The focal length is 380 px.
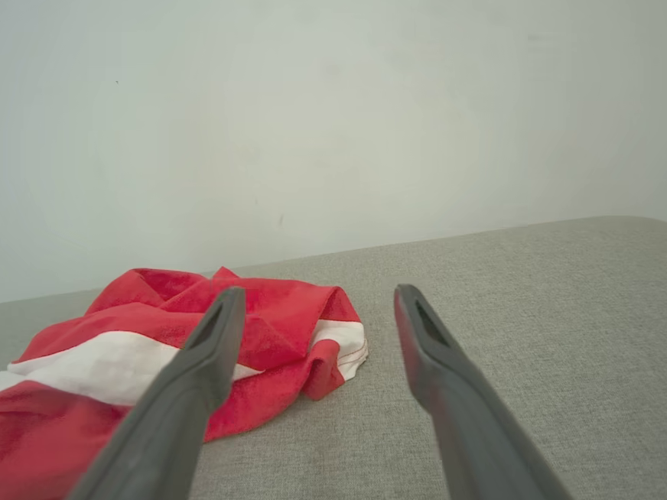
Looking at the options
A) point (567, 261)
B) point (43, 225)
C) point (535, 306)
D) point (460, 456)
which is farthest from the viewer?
point (43, 225)

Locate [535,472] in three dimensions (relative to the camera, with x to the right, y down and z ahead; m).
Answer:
(0.033, 0.036, 0.057)

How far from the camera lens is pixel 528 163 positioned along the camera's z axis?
0.564 m

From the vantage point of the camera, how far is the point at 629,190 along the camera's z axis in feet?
1.856

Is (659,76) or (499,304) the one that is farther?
(659,76)

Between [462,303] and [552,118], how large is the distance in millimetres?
381

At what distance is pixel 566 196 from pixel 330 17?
42.5cm

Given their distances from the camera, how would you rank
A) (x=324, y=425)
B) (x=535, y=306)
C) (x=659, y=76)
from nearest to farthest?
(x=324, y=425) → (x=535, y=306) → (x=659, y=76)

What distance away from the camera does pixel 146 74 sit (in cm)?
55.1

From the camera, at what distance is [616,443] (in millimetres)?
181

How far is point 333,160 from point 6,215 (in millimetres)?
573

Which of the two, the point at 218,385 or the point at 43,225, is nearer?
the point at 218,385

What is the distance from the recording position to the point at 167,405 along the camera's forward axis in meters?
0.069

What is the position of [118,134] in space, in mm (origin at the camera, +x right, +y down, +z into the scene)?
(-326, -174, 584)

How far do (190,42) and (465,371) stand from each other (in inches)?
23.35

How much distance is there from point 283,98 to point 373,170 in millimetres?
164

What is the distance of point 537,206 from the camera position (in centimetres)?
58.5

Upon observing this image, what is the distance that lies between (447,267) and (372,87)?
0.987ft

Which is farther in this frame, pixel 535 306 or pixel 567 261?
pixel 567 261

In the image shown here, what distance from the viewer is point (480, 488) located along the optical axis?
0.059m

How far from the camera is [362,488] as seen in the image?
0.596ft

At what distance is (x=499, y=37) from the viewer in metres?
0.510

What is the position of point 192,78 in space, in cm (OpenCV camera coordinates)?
(-19.8, -24.0, 55.0)
